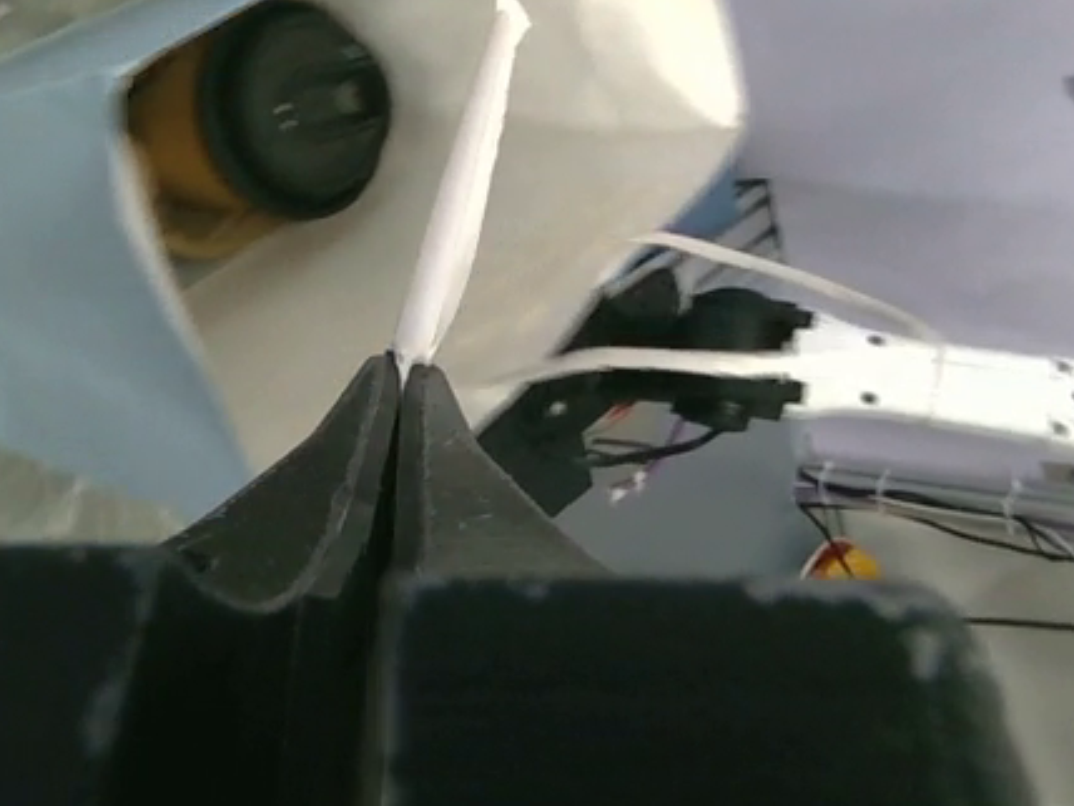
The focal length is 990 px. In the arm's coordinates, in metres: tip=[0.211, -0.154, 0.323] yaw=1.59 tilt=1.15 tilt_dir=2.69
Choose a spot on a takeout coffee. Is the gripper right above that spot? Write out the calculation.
Takeout coffee: at (257, 121)
Spot straight below the gripper: (155, 365)
Offset right in the image ≈ 0.105 m
Offset up in the image ≈ 0.085 m
Image right, in the arm's axes = (cos(yaw), sin(yaw)) = (cos(1.59), sin(1.59)) = (-0.019, 1.000)
Image up, in the arm's axes = (-sin(yaw), cos(yaw)) = (-1.000, -0.019)
Move = offset right × image right + offset up × image up = 0.105 × (-0.019, 1.000) + 0.085 × (-1.000, -0.019) = (-0.087, 0.103) m
Goal = tip + move = (0.211, -0.154) + (-0.087, 0.103) = (0.124, -0.051) m
Length of the move = √((-0.087)² + 0.103²) = 0.135 m
Lined up (within 0.02 m)? 0.135 ≥ 0.02, so no
